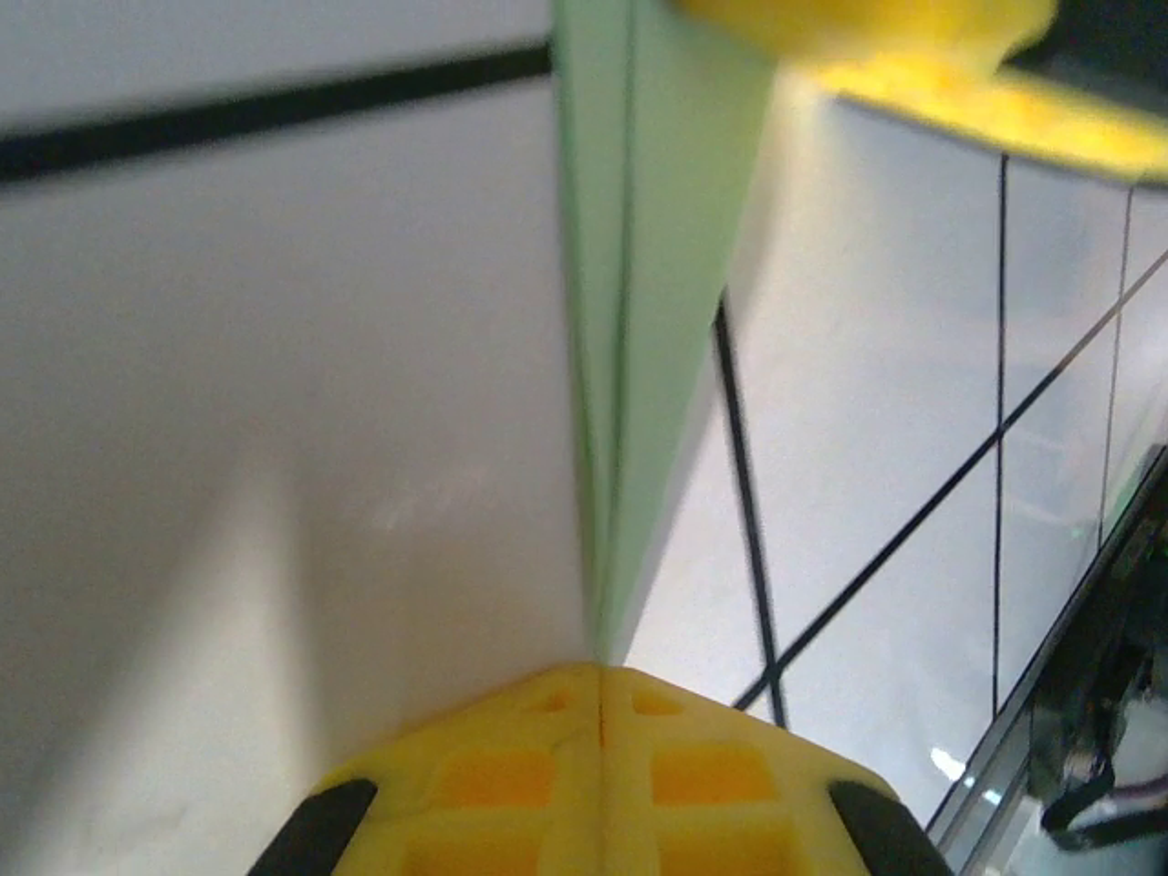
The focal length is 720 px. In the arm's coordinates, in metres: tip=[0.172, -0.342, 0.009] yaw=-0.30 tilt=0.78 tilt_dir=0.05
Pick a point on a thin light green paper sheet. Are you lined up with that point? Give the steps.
Thin light green paper sheet: at (663, 99)
Going straight down, the gripper lands at: (583, 700)
Gap right in the image ≈ 0.011 m
Gap up in the image ≈ 0.075 m
Image right, in the arm's axes = (cos(yaw), sin(yaw)) = (cos(-0.30), sin(-0.30)) = (0.955, -0.296)
Image up, in the arm's axes = (-sin(yaw), cos(yaw)) = (0.296, 0.955)
Move = gap right × image right + gap up × image up = 0.011 × (0.955, -0.296) + 0.075 × (0.296, 0.955) = (0.033, 0.068) m
New position = tip + move = (0.172, -0.342) + (0.033, 0.068) = (0.205, -0.274) m
Length of the move = √(0.033² + 0.068²) = 0.076 m
Lined up (within 0.02 m)? 0.076 ≥ 0.02, so no
